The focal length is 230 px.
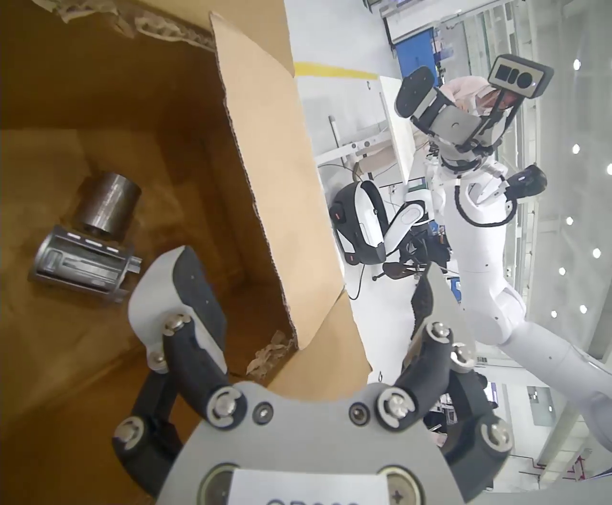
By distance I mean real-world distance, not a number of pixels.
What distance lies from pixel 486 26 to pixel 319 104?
19.068ft

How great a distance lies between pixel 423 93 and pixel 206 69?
0.842ft

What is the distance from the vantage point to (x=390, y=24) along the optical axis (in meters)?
4.331

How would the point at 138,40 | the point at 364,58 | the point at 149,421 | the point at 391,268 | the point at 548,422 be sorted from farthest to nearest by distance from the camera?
the point at 548,422, the point at 364,58, the point at 391,268, the point at 138,40, the point at 149,421

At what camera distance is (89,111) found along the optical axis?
0.171 m

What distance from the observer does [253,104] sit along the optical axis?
0.156m

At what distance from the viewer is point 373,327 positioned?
2.593 meters

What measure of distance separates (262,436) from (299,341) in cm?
12.7

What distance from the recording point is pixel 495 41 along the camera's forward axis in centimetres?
450.4

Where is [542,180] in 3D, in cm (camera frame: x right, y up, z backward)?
(145.1, 45.8, -133.8)

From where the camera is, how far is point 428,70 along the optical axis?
0.867 ft

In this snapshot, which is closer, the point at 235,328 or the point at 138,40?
the point at 138,40

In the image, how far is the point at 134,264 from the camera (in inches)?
7.28

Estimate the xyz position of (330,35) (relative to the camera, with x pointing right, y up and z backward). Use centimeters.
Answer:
(19.2, 233.6, -233.2)

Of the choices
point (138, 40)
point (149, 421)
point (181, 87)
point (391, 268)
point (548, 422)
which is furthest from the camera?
point (548, 422)

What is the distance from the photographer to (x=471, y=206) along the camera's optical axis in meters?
0.381

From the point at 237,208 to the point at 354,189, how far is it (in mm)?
1558

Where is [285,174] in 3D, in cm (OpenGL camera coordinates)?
(-2.1, 6.3, -18.2)

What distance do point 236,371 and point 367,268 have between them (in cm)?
247.9

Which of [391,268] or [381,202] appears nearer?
[381,202]

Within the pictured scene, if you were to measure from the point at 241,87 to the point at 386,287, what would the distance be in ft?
10.340

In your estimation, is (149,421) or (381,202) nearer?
(149,421)

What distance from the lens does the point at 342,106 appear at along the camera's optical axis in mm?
2374
